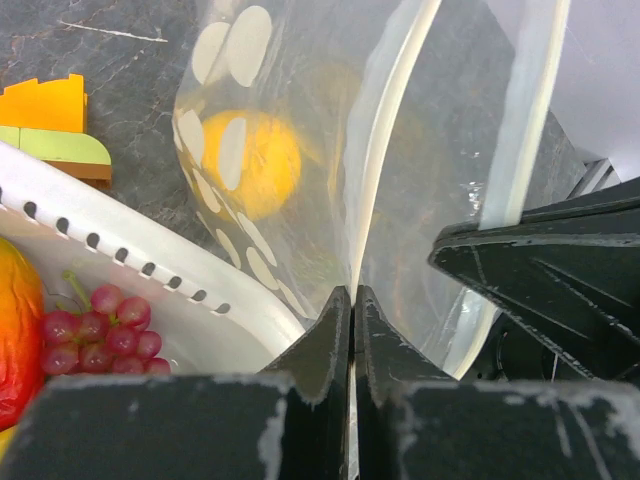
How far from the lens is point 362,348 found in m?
0.091

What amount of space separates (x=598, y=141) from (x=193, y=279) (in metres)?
0.569

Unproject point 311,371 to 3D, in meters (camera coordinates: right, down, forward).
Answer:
(-0.001, 0.024, 0.078)

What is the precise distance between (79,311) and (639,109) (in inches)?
23.58

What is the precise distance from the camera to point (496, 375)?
1.372 feet

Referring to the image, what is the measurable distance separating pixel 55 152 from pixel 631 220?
0.993 ft

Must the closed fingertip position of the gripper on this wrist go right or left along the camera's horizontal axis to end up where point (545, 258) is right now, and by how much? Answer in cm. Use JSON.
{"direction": "right", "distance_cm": 6.5}

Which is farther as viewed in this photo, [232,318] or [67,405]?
[232,318]

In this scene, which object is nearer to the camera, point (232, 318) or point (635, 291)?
point (635, 291)

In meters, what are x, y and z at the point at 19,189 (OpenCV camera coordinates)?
(-0.109, -0.018, 0.167)

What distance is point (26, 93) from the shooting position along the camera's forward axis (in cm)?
27.6

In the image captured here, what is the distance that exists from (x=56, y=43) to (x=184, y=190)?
128mm

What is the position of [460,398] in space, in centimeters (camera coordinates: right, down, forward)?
(1.1, 1.2, 3.3)

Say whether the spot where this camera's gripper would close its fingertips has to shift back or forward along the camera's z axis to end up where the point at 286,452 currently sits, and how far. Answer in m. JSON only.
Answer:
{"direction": "back", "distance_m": 0.113}

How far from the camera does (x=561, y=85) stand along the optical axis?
52.6cm

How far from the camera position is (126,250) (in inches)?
7.05

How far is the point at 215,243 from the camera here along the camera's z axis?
1.110 feet

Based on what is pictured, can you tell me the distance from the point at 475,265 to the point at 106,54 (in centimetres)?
30.6

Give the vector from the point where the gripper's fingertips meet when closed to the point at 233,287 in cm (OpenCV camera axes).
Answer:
(-4.9, 0.2, 4.4)

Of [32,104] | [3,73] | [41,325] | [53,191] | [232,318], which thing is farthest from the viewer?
[3,73]

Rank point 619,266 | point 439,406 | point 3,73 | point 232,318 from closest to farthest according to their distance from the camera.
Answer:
point 439,406, point 619,266, point 232,318, point 3,73

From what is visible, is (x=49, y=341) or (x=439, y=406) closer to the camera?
(x=439, y=406)

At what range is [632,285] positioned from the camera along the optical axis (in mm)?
132

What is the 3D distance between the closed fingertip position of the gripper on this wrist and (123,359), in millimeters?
185

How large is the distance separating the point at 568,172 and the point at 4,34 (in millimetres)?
563

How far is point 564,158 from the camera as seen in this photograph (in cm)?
51.6

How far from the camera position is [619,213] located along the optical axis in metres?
0.130
